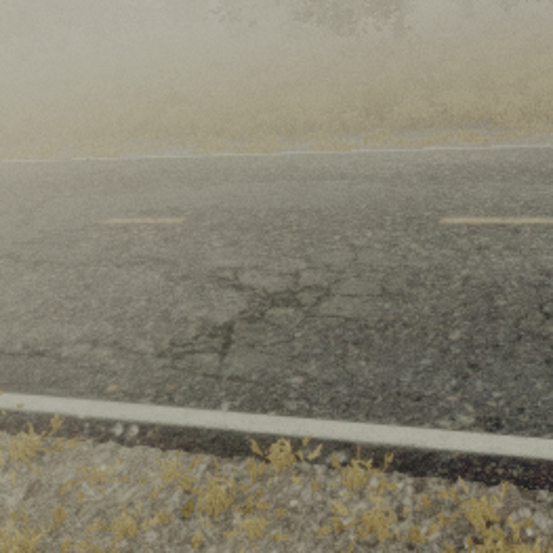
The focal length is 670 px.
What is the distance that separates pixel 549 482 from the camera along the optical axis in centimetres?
427

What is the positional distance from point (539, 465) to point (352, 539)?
1265mm

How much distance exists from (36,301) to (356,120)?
8089mm

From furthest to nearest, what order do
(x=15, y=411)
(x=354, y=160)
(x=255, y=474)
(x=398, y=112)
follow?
(x=398, y=112)
(x=354, y=160)
(x=15, y=411)
(x=255, y=474)

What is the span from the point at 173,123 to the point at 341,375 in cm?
1078

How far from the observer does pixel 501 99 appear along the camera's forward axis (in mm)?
12189

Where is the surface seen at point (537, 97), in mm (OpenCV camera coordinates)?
(5460, -3724, 13076)

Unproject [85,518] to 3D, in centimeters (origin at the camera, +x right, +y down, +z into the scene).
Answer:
(-121, 155, 498)

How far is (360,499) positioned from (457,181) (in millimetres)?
5612

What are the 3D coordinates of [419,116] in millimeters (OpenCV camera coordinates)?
(2959, -3295, 13248)

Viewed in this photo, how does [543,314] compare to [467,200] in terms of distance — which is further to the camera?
[467,200]

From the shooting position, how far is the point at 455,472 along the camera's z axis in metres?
4.52

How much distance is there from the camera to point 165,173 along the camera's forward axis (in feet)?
38.8

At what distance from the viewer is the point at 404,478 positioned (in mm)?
4607

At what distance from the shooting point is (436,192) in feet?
28.8

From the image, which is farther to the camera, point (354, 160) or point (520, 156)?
point (354, 160)

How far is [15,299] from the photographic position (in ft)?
25.9

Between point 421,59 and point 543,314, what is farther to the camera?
point 421,59

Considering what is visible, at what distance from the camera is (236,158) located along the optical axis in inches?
483

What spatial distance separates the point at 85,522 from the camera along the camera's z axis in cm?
495

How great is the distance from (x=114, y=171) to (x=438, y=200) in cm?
645

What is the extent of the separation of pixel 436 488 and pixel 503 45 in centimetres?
1921

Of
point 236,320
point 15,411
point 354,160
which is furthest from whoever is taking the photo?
point 354,160
